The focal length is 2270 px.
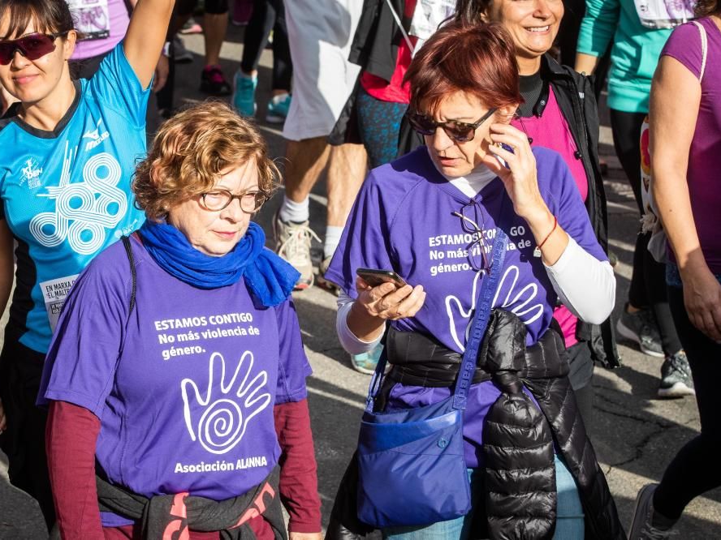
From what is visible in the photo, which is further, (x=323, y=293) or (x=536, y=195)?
(x=323, y=293)

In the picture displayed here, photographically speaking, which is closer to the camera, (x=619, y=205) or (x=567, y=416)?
(x=567, y=416)

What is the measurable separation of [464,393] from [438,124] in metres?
0.65

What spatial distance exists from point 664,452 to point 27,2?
3.95 m

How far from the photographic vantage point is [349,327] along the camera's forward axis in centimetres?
569

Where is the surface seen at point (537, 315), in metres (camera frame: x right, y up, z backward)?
(0.44, -0.11, -5.67)

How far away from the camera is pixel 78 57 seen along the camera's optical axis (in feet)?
33.8

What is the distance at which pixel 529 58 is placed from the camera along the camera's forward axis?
22.4 ft

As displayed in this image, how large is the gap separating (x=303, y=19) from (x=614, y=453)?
12.4 ft

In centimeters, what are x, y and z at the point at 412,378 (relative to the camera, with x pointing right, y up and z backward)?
(13, -27, -560)

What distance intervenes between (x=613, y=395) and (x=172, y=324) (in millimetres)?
5579

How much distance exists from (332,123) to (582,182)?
5.50 m

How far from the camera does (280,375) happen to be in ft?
18.0

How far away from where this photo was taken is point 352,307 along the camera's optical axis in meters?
5.63

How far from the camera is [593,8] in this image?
34.3ft

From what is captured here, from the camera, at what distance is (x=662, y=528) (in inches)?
289

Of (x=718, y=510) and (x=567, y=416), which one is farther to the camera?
(x=718, y=510)

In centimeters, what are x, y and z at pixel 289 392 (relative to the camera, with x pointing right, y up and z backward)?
(-17, -30, -553)

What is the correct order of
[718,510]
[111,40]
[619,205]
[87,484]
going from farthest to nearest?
[619,205], [111,40], [718,510], [87,484]

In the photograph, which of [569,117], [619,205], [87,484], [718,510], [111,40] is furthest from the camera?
[619,205]

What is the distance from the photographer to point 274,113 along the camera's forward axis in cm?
1773

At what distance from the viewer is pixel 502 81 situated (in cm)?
549

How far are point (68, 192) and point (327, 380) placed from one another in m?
4.16
